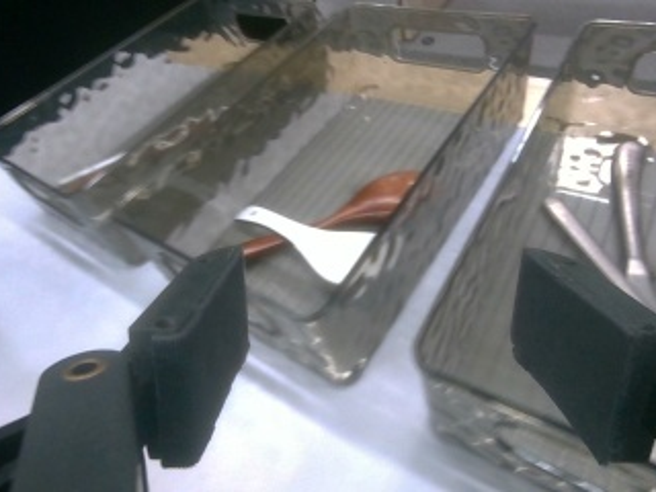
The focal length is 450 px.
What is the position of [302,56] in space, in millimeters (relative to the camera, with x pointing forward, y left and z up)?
(344, 20, 146)

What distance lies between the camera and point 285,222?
303 millimetres

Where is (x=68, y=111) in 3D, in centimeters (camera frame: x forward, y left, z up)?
(39.7, 22.8, 11.8)

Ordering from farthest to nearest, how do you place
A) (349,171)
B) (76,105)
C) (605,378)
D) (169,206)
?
(76,105)
(349,171)
(169,206)
(605,378)

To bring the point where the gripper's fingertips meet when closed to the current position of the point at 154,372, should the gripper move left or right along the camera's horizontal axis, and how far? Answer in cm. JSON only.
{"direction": "left", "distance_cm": 3.7}

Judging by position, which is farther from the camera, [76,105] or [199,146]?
[76,105]

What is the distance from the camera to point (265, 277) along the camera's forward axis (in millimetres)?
298

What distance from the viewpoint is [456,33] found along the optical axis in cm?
33.3

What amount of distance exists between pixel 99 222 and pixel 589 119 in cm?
35.2

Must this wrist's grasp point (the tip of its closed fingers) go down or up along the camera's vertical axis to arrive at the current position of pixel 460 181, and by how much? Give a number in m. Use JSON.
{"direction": "up", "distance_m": 0.046}

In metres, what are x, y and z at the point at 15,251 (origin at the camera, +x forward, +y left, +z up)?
(0.378, 0.262, -0.004)

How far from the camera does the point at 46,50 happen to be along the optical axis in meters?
0.650

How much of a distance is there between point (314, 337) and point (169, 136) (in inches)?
7.67

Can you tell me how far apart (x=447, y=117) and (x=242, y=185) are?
0.572 feet

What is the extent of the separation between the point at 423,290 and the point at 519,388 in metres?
0.076

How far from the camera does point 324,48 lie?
36.1cm

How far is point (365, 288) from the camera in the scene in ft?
0.678

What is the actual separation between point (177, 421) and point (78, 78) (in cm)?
41.8

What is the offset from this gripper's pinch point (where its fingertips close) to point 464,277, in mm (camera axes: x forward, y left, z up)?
(80, -47, -7)

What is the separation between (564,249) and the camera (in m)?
0.264

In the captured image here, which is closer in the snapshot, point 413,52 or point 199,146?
point 199,146

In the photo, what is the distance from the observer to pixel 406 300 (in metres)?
0.260

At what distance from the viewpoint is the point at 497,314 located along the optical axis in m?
0.243

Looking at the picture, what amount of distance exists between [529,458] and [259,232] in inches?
8.68

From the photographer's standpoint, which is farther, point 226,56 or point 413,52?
point 226,56

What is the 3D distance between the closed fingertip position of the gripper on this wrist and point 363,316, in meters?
0.109

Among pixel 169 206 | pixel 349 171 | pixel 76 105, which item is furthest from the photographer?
pixel 76 105
